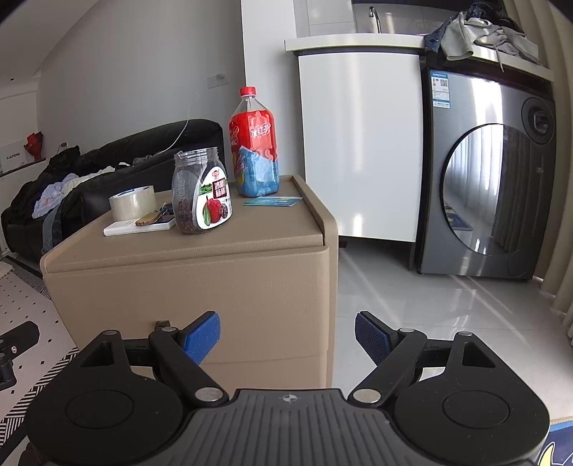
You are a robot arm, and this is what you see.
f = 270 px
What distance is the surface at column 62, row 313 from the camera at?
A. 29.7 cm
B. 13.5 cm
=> A. 29.7 cm
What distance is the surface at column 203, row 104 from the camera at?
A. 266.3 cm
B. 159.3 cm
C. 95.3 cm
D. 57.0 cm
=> B. 159.3 cm
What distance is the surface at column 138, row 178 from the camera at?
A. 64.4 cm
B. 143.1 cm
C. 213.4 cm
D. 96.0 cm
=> D. 96.0 cm
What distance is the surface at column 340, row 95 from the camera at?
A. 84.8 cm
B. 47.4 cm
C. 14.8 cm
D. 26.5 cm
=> A. 84.8 cm
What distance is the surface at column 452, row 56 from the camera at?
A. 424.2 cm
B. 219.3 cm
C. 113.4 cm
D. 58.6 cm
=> D. 58.6 cm
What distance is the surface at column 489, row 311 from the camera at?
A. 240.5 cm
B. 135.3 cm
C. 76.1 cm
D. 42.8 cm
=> C. 76.1 cm
